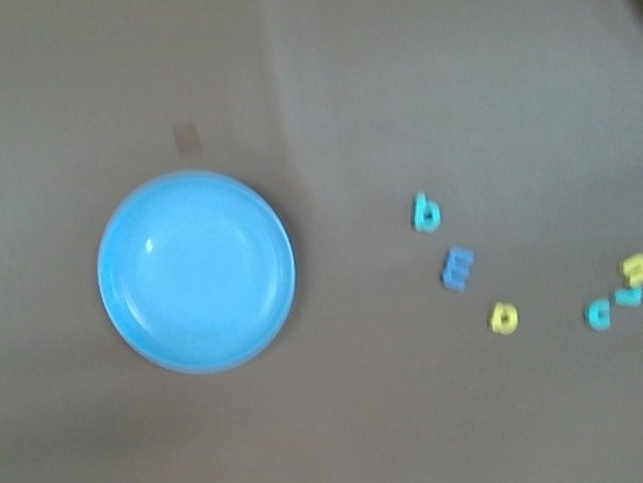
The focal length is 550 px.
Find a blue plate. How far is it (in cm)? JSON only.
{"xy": [196, 261], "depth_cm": 56.3}
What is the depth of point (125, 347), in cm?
58.5
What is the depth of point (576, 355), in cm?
56.4
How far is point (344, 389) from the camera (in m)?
0.581
